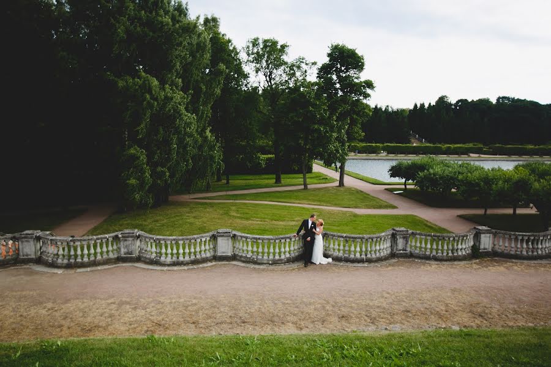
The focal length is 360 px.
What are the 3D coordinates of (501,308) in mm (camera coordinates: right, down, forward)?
(6420, 3553, 10273)

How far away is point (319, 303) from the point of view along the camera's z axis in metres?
10.5

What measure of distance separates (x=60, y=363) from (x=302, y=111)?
97.6 ft

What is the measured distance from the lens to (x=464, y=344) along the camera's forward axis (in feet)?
25.1

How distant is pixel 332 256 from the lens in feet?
46.5

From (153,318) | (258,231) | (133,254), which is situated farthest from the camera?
(258,231)

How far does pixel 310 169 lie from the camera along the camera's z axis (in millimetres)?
52344

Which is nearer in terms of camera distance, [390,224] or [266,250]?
[266,250]

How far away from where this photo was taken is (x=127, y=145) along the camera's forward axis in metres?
20.6

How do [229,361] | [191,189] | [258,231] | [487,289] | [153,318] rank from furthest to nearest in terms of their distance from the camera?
[191,189], [258,231], [487,289], [153,318], [229,361]

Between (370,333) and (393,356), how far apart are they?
5.28 ft

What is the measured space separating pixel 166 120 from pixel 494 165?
7160 centimetres

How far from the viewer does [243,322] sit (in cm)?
933

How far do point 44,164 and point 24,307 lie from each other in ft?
46.8

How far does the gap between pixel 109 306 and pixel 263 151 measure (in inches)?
1893

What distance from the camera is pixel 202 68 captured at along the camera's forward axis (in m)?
26.4

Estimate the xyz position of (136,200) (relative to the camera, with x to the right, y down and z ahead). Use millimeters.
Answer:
(-7733, 939, 20188)

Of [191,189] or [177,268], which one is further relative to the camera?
[191,189]

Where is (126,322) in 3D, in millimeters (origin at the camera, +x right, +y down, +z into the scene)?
(-3813, 3562, 9258)

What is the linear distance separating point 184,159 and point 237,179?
2242 centimetres

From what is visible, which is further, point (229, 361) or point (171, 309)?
point (171, 309)

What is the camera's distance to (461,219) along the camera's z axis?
81.5 ft

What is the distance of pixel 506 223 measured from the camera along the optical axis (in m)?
23.4
